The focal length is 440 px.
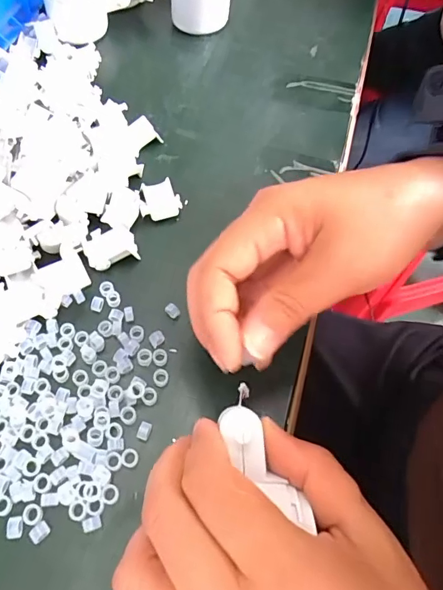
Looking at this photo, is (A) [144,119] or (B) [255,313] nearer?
(B) [255,313]

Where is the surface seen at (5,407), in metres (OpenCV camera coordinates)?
(-0.120, 0.061, 0.241)

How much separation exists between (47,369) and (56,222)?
0.096 metres

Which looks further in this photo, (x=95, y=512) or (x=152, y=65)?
(x=152, y=65)

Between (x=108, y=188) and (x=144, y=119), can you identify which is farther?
(x=144, y=119)

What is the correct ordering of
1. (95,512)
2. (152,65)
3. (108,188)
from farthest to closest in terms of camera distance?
1. (152,65)
2. (108,188)
3. (95,512)

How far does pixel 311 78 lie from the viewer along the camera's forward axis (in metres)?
0.401

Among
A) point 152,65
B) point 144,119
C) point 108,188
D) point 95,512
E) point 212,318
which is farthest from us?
point 152,65

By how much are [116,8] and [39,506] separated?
432 millimetres

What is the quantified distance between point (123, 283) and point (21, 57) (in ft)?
0.847

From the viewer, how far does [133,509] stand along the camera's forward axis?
0.231m

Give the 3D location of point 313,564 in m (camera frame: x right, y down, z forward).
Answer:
(0.026, 0.082, 0.153)

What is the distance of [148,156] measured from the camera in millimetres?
342

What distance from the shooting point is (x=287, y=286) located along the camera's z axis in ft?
0.687

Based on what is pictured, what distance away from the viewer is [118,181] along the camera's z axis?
0.310m

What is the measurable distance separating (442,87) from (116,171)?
0.205 meters

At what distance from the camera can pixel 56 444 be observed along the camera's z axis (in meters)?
0.237

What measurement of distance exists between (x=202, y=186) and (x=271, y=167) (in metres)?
0.058

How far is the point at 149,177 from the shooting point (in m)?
0.330

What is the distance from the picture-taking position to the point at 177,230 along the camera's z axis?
12.43 inches

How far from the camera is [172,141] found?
35.0 centimetres

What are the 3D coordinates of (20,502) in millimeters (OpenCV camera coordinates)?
(-101, 102, 222)

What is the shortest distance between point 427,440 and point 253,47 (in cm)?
36.5
